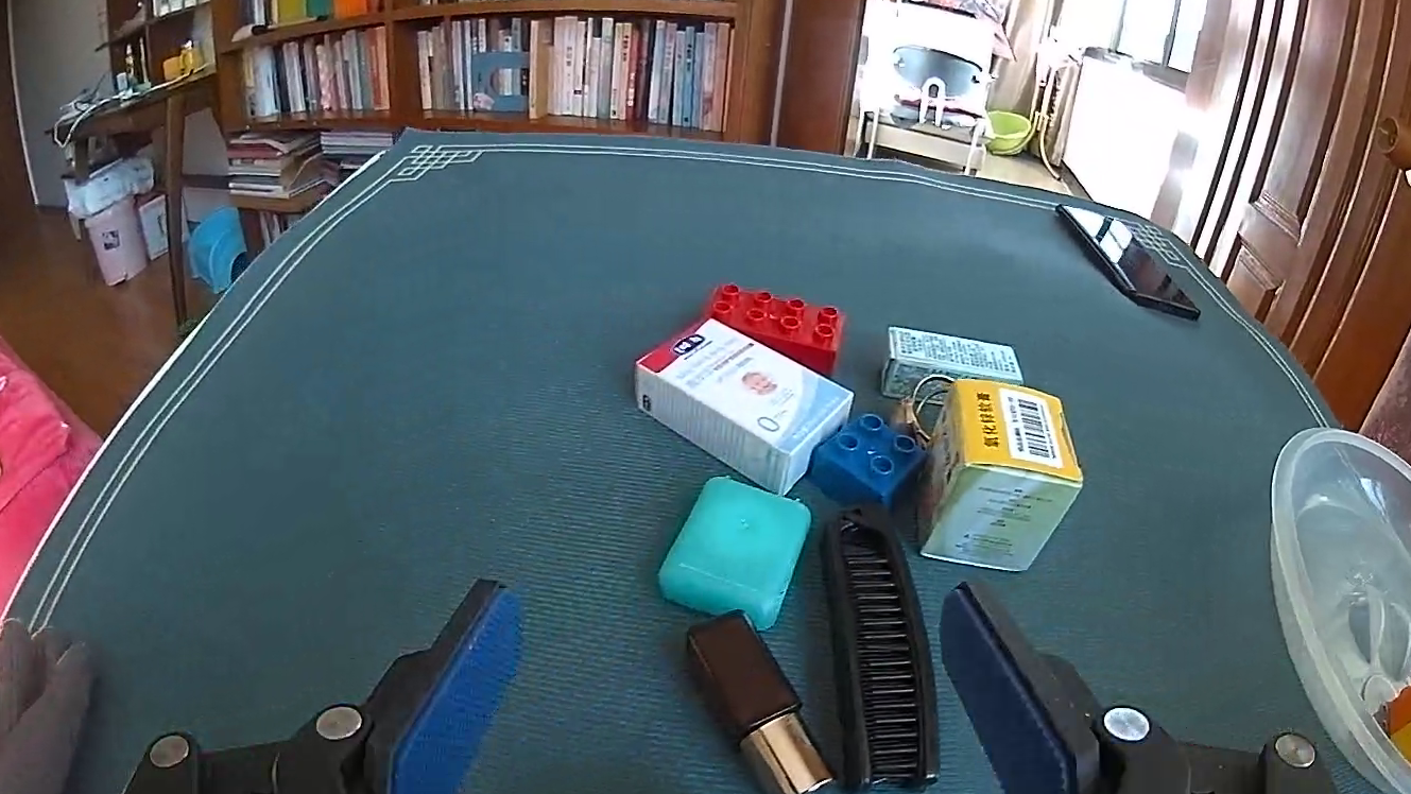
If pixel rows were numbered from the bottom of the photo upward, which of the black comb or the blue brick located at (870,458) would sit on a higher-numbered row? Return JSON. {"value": "the blue brick"}
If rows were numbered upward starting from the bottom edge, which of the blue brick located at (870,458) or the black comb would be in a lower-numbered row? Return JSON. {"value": "the black comb"}
